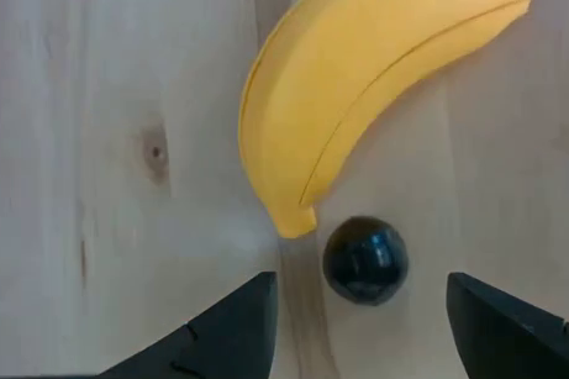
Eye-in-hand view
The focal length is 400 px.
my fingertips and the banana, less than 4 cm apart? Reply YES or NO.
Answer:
NO.
